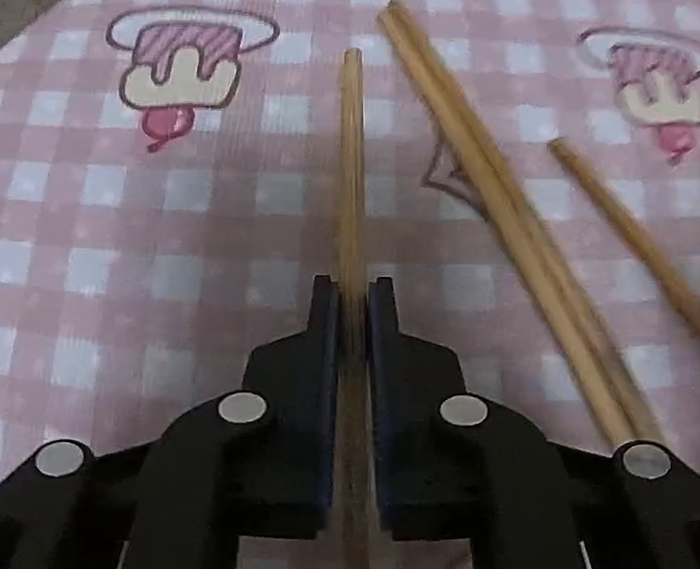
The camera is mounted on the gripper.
Input: Distance of pixel (x=150, y=117) from the lens?
Output: 6.0 inches
Input: Need depth of pixel (x=518, y=21) from the camera.
Output: 6.7 inches
Input: Quick one: depth of pixel (x=243, y=530)?
Output: 3.1 inches
Input: Need depth of pixel (x=239, y=120) from the camera.
Output: 6.1 inches
Input: What's the 3D distance pixel (x=239, y=120) to pixel (x=122, y=326)?
Output: 2.5 inches
Input: Report the depth value at pixel (x=122, y=326).
Output: 5.4 inches
Input: What distance is pixel (x=675, y=284) from the camera at?
Output: 5.7 inches
Input: What's the depth to pixel (x=463, y=115)?
Output: 6.1 inches
